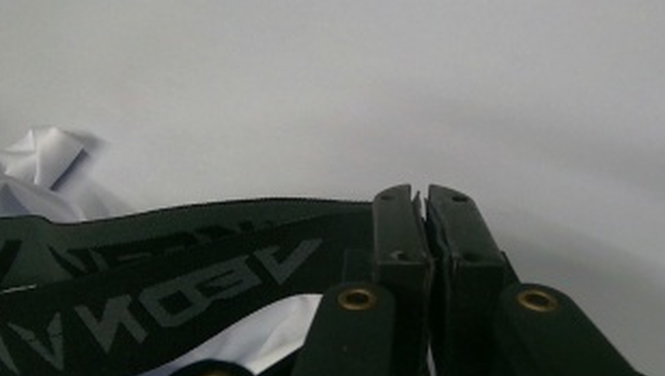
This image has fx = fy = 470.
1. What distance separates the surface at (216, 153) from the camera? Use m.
0.225 m.
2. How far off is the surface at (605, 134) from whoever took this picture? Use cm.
That's 15.9 cm.
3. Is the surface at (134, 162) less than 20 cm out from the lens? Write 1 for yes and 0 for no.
0
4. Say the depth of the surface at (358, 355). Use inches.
Its depth is about 2.4 in.
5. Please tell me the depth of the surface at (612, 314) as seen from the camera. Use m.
Approximately 0.132 m.
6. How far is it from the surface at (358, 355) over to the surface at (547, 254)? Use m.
roughly 0.109 m
